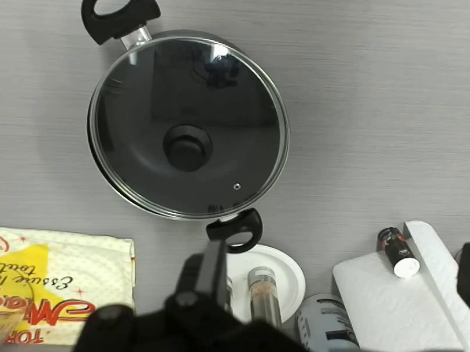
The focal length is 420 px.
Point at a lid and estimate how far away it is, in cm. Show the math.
Pixel: (139, 167)
Edges: (118, 59), (257, 198)
Size in pixels = √((257 - 118)² + (198 - 59)²) = 197 px
Actual size ≈ 24.1 cm
Distance = focal length × actual size / size in pixels = 420 × 24.1 / 197 = 51.4 cm
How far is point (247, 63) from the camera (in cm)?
48.6
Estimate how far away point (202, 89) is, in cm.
50.6
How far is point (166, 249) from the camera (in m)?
0.738
